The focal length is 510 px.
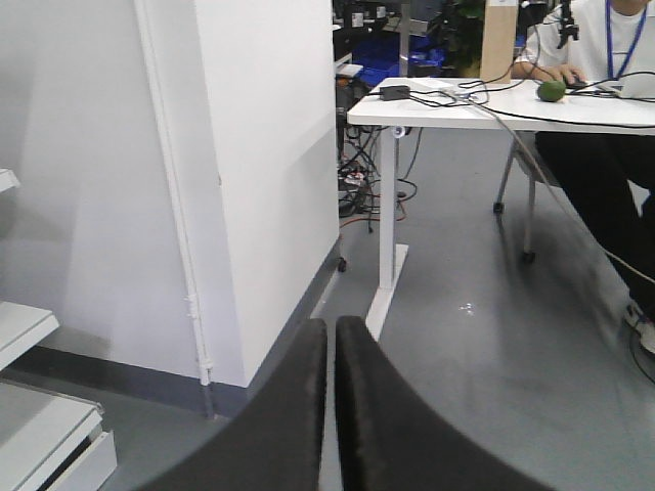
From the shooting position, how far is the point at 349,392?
0.076 m

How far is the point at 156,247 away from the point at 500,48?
122.3cm

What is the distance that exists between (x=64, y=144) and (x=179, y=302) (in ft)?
1.462

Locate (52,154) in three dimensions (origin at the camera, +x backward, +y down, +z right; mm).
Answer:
(-1170, -175, -636)

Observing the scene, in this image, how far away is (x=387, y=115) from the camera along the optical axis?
51.96 inches

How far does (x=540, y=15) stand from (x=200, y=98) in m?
1.240

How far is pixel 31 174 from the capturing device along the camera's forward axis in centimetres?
121.4

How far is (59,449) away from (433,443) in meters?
1.244

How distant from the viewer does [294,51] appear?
1412mm

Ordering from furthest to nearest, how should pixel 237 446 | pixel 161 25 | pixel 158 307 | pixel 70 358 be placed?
pixel 70 358
pixel 158 307
pixel 161 25
pixel 237 446

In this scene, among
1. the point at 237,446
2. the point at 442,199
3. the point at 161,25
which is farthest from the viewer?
the point at 442,199

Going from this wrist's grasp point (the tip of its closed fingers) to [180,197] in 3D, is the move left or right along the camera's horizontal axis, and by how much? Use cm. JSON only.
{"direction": "left", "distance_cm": 32.6}

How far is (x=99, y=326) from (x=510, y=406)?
1119 mm

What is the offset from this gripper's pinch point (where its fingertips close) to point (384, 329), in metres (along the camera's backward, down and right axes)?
(-1.537, 0.296, 0.181)

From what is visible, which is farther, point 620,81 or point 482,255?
point 482,255

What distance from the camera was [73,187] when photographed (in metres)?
1.191

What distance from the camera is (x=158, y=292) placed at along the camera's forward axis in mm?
1247

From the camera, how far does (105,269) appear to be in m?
1.268

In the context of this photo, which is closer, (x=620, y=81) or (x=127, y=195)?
(x=127, y=195)

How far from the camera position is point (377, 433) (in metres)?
0.066

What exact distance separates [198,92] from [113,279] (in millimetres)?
560

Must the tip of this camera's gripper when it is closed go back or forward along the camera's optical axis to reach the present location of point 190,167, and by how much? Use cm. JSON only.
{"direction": "forward", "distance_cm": 95.3}

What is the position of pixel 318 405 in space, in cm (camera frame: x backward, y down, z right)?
(-7.7, 2.7, -0.2)

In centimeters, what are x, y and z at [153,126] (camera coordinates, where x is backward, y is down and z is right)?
(-105.9, -21.8, -36.8)

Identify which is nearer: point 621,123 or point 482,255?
point 621,123

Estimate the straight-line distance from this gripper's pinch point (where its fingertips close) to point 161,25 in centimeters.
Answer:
99.9

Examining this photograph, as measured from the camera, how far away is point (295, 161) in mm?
1495
